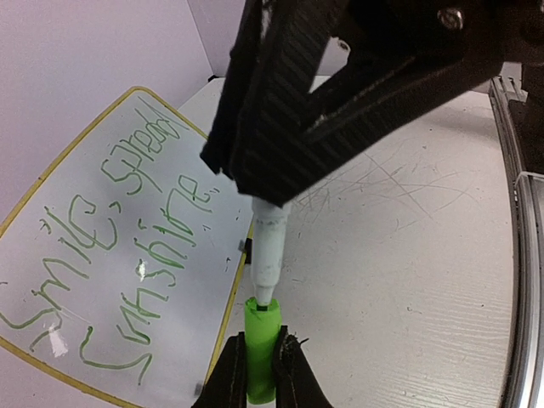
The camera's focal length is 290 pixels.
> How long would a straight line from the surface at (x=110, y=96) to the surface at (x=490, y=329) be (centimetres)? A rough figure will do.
About 76cm.
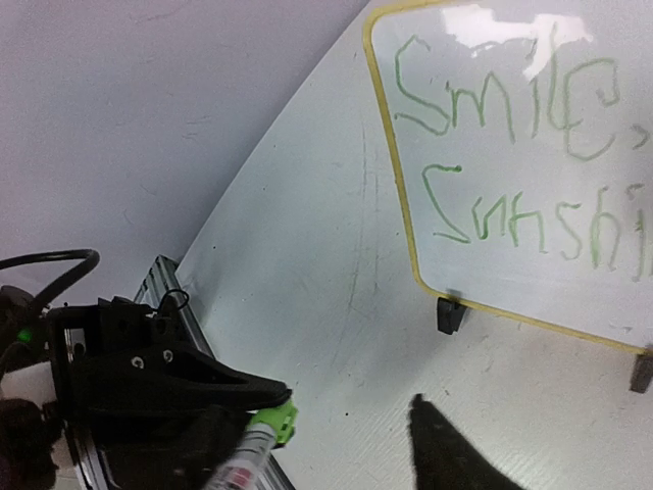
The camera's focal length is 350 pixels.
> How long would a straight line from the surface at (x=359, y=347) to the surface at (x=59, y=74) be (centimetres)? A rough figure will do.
About 56cm.
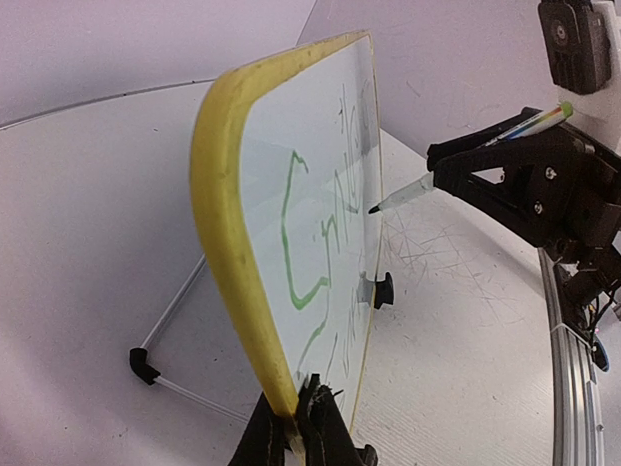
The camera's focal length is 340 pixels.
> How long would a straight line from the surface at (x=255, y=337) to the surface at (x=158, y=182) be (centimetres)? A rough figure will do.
About 30cm.
